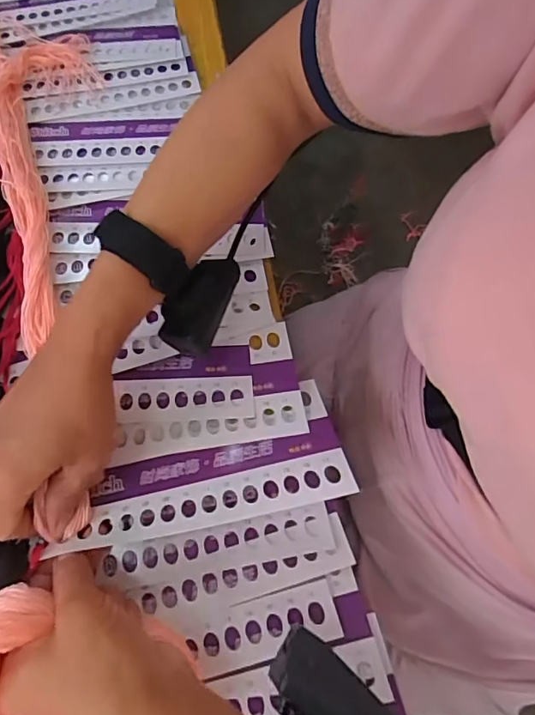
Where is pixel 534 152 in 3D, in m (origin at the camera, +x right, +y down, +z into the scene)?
(0.105, -0.085, 0.203)

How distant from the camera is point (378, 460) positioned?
1.308 feet

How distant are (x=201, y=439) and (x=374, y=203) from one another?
0.991m

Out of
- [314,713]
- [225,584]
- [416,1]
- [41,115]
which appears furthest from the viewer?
[41,115]

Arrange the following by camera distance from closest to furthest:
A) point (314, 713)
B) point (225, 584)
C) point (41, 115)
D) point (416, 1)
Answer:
point (416, 1), point (314, 713), point (225, 584), point (41, 115)

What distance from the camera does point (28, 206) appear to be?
0.364 m

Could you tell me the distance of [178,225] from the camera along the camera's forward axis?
0.942ft

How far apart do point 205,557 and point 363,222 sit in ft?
3.285

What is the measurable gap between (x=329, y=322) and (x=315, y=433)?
160 millimetres

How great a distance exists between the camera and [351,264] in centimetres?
115.8

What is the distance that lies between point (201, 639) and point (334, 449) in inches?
5.57

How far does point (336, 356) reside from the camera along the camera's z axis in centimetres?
47.6

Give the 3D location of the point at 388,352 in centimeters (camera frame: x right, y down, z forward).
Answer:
(9.3, -1.2, 42.5)

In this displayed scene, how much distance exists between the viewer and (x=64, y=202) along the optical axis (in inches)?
15.35

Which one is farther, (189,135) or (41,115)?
(41,115)

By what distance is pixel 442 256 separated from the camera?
0.248 metres

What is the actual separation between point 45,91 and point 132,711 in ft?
1.559

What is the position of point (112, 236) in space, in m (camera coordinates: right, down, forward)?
(-0.095, -0.076, 0.279)

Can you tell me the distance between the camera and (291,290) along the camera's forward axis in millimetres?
1130

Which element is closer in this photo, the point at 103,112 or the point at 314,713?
the point at 314,713

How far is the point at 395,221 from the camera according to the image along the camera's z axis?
47.42 inches

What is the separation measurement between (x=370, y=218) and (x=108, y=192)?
909mm
